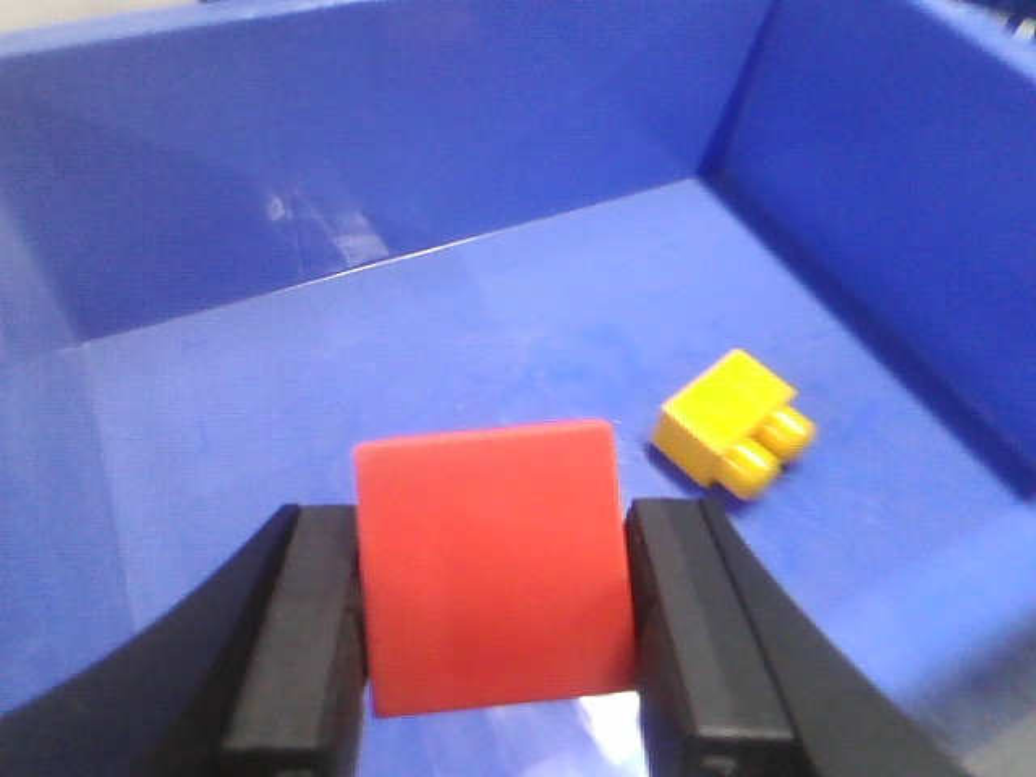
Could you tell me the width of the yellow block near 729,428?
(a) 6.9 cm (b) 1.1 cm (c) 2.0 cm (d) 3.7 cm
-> a
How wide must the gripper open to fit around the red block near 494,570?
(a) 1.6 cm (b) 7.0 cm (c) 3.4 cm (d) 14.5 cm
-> c
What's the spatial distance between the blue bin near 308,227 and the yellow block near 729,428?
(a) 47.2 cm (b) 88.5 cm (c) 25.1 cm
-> c
